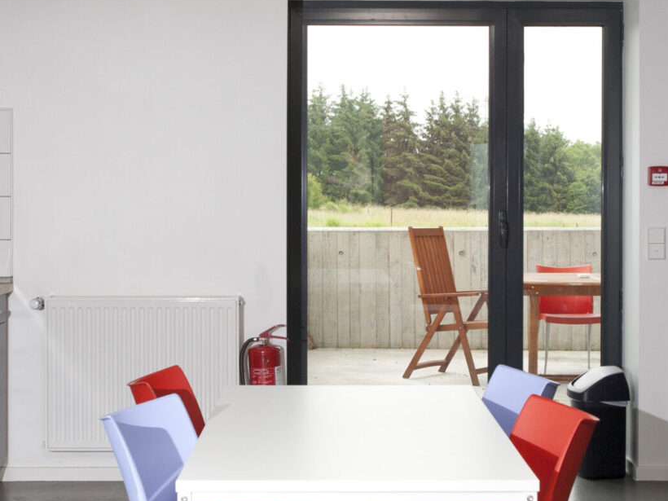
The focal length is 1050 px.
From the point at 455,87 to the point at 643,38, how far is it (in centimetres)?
98

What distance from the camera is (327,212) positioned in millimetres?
5602

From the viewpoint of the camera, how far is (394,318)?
565 centimetres

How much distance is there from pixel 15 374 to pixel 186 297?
3.10ft

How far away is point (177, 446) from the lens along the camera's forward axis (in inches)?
119

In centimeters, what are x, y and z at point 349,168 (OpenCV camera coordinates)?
(9, -44, 560)

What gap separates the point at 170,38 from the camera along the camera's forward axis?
5285 millimetres

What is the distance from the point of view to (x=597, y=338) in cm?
568

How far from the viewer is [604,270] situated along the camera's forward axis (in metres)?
5.63

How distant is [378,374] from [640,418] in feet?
4.43

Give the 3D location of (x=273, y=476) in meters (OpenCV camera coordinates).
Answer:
(-0.14, 0.52, 2.45)

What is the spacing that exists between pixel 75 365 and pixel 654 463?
9.66 ft

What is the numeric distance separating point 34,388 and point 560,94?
3121 millimetres

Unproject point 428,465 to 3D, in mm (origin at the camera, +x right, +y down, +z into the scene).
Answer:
(228, 519, 2566)

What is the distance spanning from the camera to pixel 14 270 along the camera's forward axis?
5335mm

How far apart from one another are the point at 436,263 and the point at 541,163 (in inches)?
30.3

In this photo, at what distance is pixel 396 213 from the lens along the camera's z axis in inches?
221

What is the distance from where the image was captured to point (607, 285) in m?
5.64
